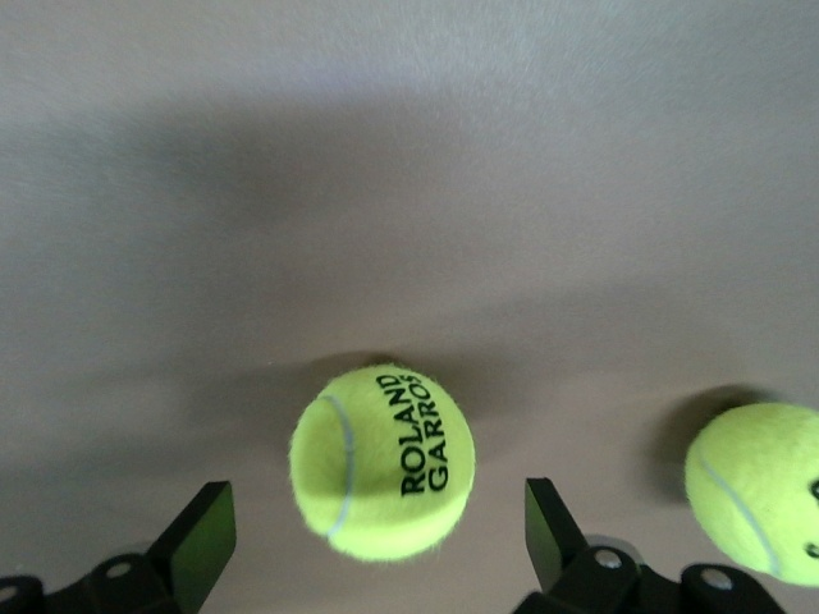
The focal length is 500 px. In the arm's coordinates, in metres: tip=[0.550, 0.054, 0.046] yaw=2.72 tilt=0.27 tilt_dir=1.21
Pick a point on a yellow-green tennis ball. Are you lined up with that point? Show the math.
Yellow-green tennis ball: at (381, 448)
Where the gripper would land: (379, 489)
Error right in the image ≈ 0.002 m
Error up in the image ≈ 0.021 m
Image right, in the arm's axes = (cos(yaw), sin(yaw)) = (cos(2.72), sin(2.72)) = (-0.912, 0.409)
Image up, in the arm's axes = (-sin(yaw), cos(yaw)) = (-0.409, -0.912)
Move = error right × image right + error up × image up = 0.002 × (-0.912, 0.409) + 0.021 × (-0.409, -0.912) = (-0.010, -0.018) m
New position = tip + move = (0.550, 0.054) + (-0.010, -0.018) = (0.540, 0.036) m
Distance to move = √((-0.010)² + (-0.018)²) = 0.021 m
Lined up (within 0.02 m)? 0.021 ≥ 0.02, so no
